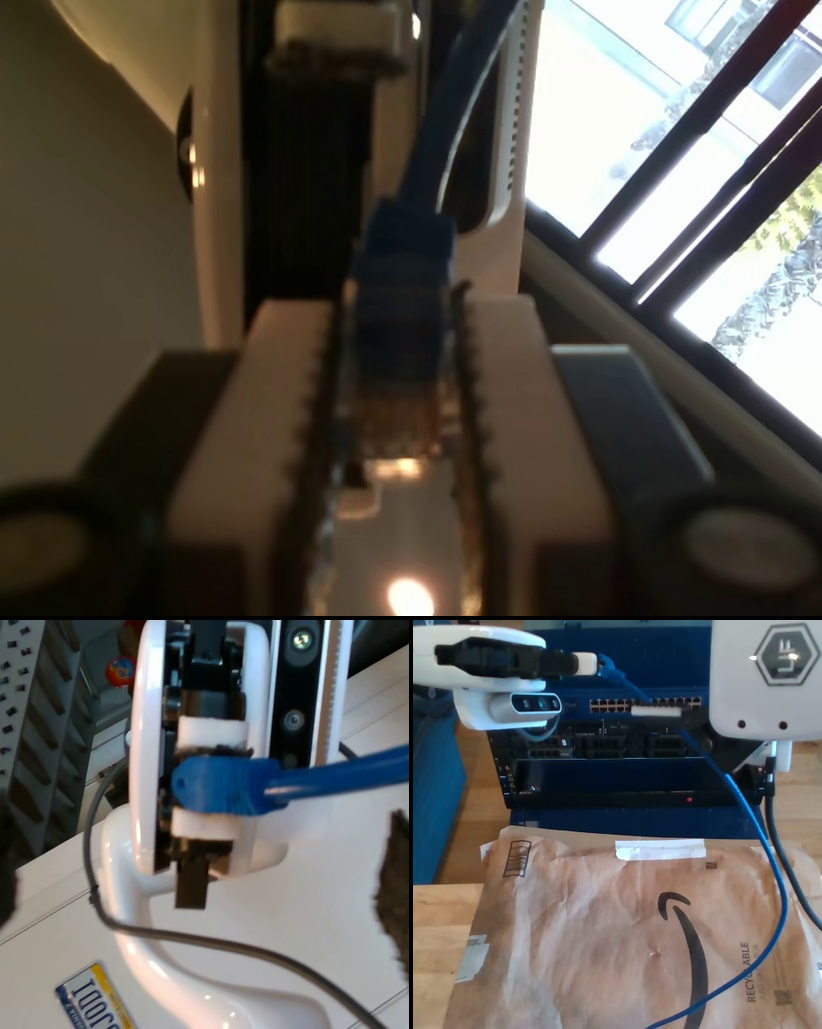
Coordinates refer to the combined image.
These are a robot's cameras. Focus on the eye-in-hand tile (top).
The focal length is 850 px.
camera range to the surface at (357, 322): 112mm
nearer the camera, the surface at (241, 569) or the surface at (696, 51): the surface at (241, 569)
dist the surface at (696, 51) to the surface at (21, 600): 2436mm
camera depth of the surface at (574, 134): 2374mm
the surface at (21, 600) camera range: 63mm
